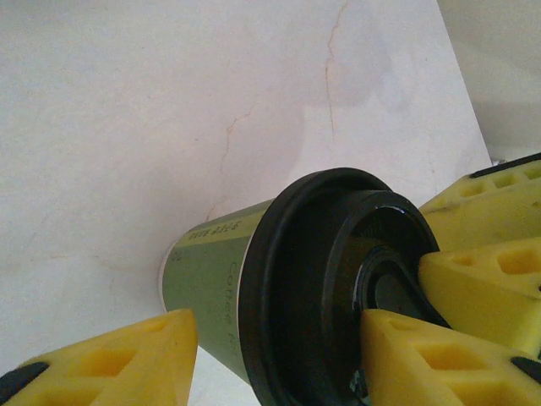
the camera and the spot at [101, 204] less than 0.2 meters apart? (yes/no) Yes.
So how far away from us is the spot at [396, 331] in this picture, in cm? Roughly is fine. It's 8 centimeters away.
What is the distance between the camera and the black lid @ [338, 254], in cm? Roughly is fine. 9 centimeters from the camera.
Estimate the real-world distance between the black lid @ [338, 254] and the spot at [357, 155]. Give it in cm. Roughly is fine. I get 23 centimeters.
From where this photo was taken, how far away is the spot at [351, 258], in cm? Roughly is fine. 9 centimeters, roughly.
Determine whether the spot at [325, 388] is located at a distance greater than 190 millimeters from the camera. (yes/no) No.
